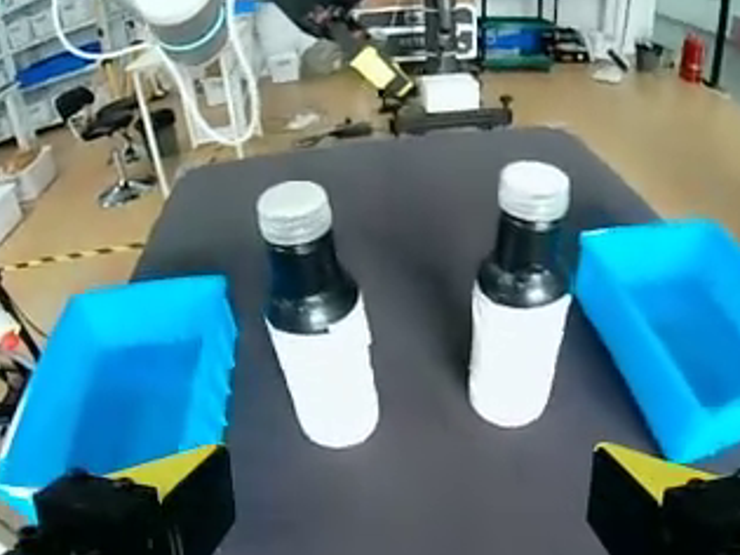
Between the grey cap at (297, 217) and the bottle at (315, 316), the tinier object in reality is the grey cap.
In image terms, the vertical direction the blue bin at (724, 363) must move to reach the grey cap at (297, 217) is up.
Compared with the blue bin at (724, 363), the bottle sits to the left in the photo.
